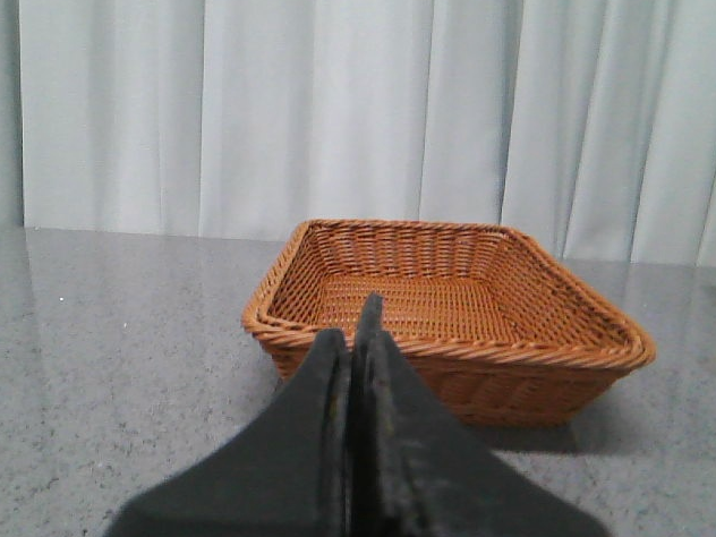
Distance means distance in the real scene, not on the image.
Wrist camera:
range point (531,141) to point (445,252): 0.244 m
measured depth of point (531,141): 0.747 m
camera range to point (227,61): 0.739 m
point (488,49) z-depth: 0.722 m
distance from camera to point (642,199): 0.780 m
lens-to-point (445,252) distance: 0.617 m
nearer item, point (415,440) vs point (304,97): Point (415,440)
point (227,61) to point (488,49) dist: 0.349 m
